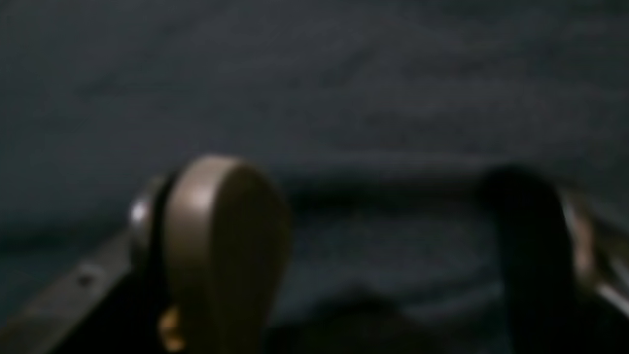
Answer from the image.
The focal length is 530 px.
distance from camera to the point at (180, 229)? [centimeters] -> 8.1
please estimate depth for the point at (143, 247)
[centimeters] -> 8.3
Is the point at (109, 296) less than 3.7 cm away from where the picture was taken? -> No
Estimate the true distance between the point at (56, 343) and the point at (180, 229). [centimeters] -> 2.2
